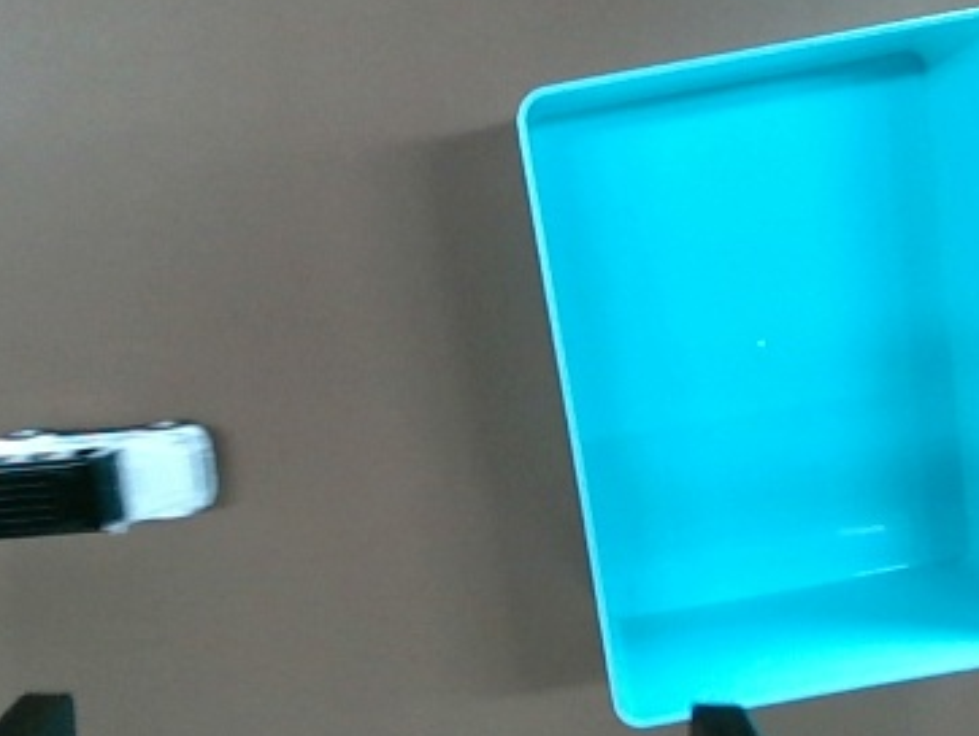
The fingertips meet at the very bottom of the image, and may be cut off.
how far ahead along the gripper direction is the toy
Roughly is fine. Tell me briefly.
Close to 393 mm.

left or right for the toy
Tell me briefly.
Left for the toy.

